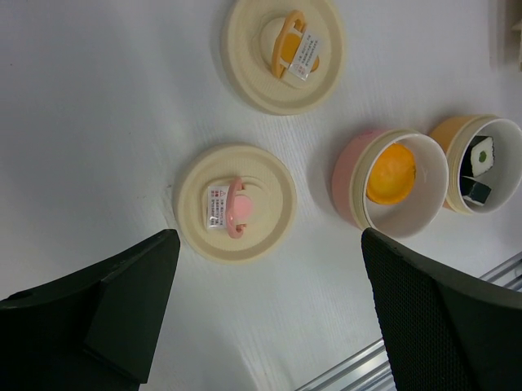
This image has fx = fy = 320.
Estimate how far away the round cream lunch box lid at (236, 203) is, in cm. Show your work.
Physical size ~ 11.3 cm
Opposite edges: (212, 259), (261, 149)
Size in the image = sqrt((261 - 212)**2 + (259 - 149)**2) = 120 px
Distance = focal length * physical size / size in the image = 320 * 11.3 / 120 = 30.1 cm
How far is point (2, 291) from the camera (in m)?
0.256
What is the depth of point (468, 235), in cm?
44.9
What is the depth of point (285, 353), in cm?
37.6
